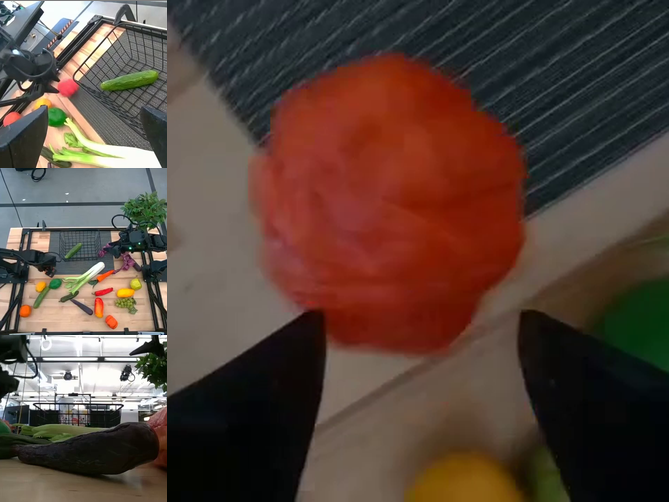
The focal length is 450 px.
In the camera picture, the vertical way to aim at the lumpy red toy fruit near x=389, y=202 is up.
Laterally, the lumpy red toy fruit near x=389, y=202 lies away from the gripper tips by 9 mm left.
